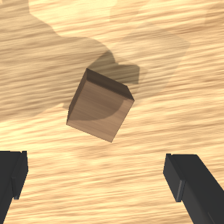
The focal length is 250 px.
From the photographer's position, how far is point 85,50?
26.3cm

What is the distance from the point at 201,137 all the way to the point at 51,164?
7.29 inches

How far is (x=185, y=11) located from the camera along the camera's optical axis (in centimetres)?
25.9

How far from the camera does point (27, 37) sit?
252 mm

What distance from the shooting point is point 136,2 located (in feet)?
0.823

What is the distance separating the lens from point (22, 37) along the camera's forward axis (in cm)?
25.2

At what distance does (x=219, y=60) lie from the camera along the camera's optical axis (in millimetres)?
281

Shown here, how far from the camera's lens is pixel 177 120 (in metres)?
0.304

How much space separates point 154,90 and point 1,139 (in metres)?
0.187

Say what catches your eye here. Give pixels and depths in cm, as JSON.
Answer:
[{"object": "block", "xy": [99, 106], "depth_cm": 23.6}]

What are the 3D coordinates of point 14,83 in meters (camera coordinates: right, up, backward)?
(-0.107, 0.031, -0.268)

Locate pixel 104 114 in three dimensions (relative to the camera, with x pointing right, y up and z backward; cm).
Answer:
(-0.7, -0.2, -23.9)

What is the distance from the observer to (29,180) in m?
0.318
